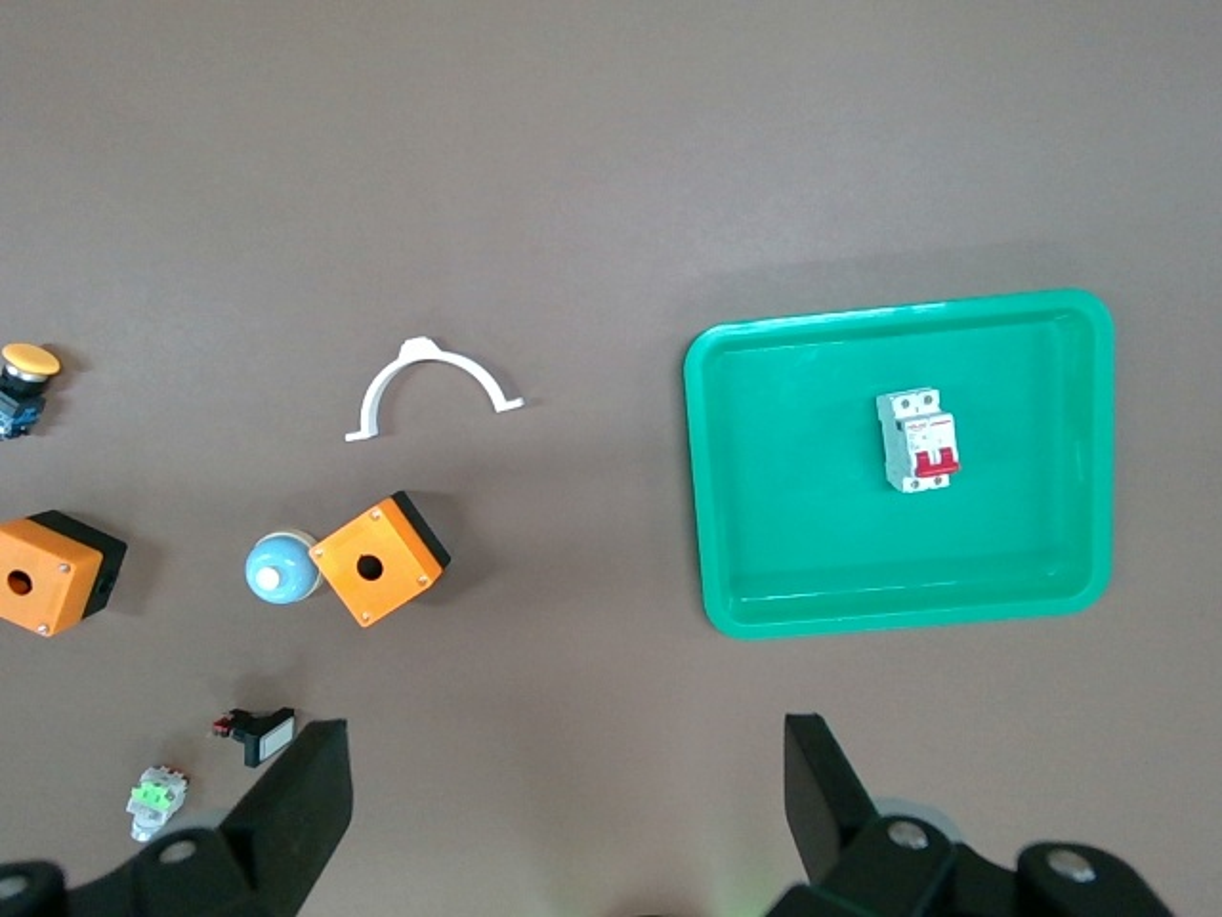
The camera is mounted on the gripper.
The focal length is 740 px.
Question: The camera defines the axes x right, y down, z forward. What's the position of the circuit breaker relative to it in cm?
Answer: [22.1, -1.7, 54.3]

